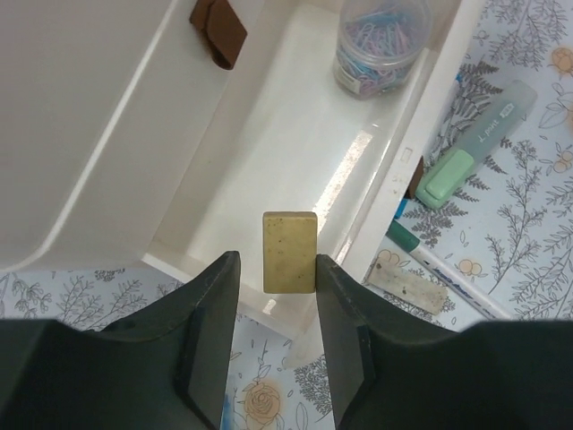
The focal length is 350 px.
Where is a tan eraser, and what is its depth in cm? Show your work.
Position in the image: (289, 232)
Edges: (290, 212), (290, 293)
Apparent span = 293 - 212 = 81 px
True span ≈ 3.4 cm
Distance from the camera = focal length · true span / apparent span = 350 · 3.4 / 81 = 14.7 cm
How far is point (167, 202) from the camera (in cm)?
20.2
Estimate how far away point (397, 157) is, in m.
0.199
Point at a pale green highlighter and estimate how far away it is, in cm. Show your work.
Position in the image: (510, 107)
Edges: (423, 203), (528, 87)
Apparent span = √((528 - 423)² + (203 - 87)²) = 156 px
True span ≈ 12.1 cm
Distance from the camera = focal length · true span / apparent span = 350 · 12.1 / 156 = 27.1 cm
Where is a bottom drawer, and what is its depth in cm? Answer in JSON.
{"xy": [289, 143], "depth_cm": 27.6}
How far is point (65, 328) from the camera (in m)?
0.036
